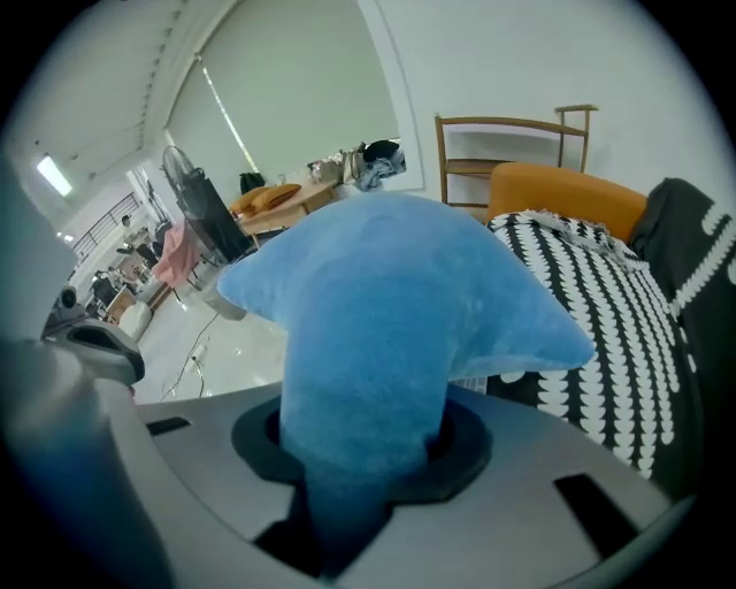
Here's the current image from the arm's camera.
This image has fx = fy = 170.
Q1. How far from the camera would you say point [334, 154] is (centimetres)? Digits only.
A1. 121.3

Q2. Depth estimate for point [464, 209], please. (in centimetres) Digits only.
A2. 102.0

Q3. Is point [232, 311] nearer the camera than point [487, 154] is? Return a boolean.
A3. False

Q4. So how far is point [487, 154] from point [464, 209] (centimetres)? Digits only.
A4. 38.2

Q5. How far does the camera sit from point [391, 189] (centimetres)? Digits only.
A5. 115.1

